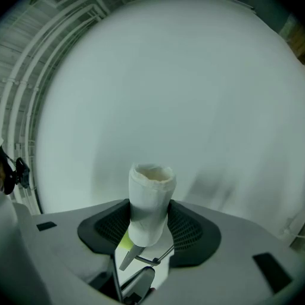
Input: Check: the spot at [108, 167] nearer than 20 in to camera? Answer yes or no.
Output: Yes.
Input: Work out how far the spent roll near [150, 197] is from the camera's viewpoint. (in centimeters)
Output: 7.8 cm.
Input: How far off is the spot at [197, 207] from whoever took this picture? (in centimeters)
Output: 7.7 cm.
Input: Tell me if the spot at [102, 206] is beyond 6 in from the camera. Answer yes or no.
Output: No.
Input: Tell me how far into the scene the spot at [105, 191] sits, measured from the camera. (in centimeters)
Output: 26.4 cm.
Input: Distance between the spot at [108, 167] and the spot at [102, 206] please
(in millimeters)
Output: 204 mm.
